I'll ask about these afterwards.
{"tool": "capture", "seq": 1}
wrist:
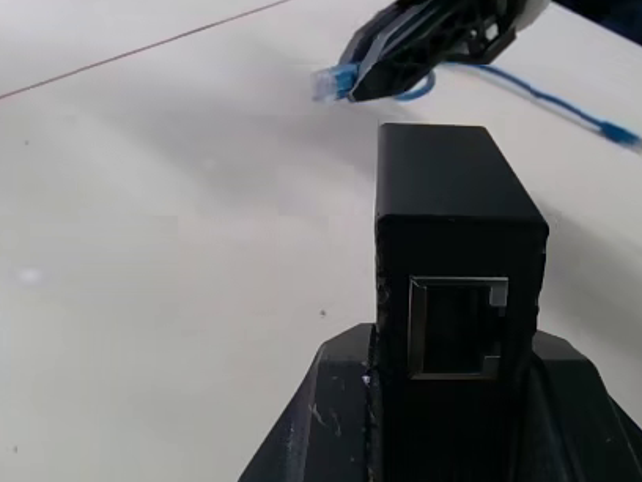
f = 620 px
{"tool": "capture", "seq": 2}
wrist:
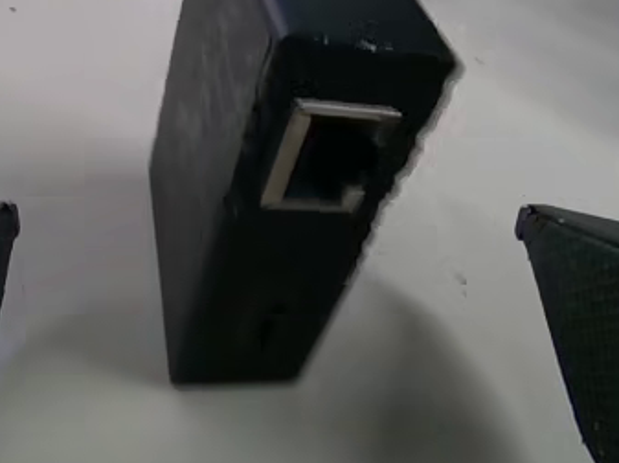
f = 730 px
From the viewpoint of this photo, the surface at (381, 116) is 0.079m away.
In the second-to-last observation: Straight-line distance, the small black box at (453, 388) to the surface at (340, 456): 0.020m.
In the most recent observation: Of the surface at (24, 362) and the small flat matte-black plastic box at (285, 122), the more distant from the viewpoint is the surface at (24, 362).
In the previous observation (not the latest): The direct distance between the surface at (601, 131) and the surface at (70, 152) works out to 0.372m.
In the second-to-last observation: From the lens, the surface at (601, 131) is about 0.463m away.
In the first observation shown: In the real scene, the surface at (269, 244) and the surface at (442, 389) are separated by 0.197m, point to point.
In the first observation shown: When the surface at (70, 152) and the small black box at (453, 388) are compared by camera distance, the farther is the surface at (70, 152).
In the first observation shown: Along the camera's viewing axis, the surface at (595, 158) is 0.428m out.
